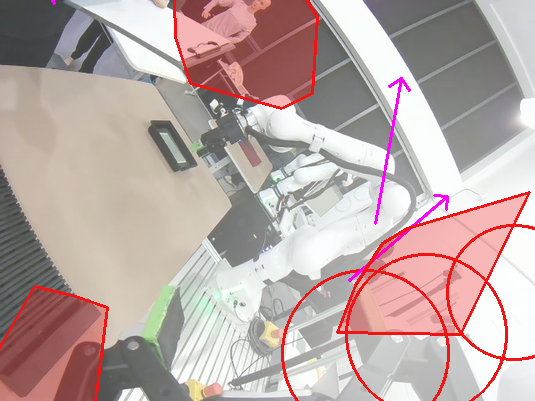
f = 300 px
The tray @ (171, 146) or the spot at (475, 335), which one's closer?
the tray @ (171, 146)
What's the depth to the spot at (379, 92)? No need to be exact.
about 4.3 m
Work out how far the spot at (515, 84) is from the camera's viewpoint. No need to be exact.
about 3.8 m
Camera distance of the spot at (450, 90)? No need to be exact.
about 4.1 m
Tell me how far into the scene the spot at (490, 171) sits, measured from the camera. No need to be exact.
about 4.0 m
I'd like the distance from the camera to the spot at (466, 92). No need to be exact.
about 4.0 m
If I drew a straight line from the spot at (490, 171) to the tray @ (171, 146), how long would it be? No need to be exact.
about 5.1 m
